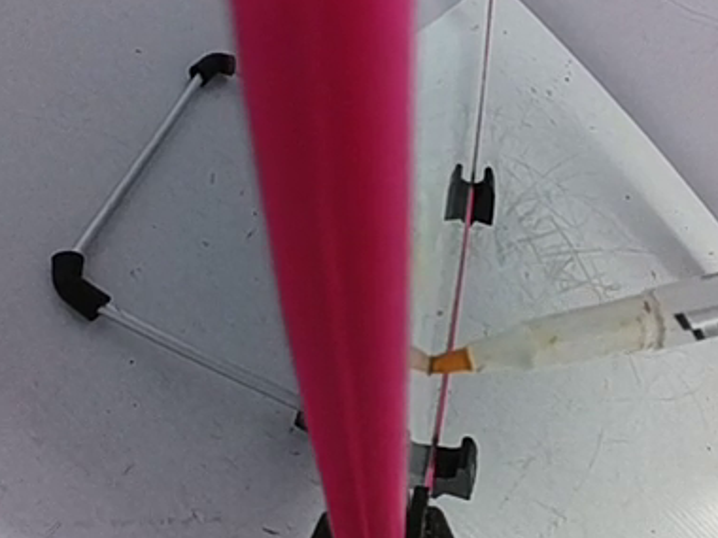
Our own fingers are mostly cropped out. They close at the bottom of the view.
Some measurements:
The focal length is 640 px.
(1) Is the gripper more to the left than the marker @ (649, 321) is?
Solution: yes
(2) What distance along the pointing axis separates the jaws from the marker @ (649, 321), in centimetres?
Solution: 1.5 centimetres
